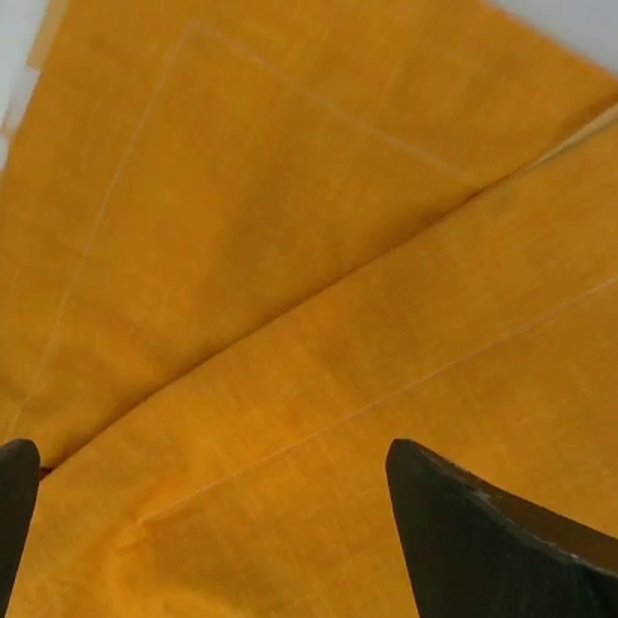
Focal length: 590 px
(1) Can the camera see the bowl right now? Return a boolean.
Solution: false
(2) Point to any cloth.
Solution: [271, 331]
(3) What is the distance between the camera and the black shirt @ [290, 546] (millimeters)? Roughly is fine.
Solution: I can't find the black shirt in this picture.
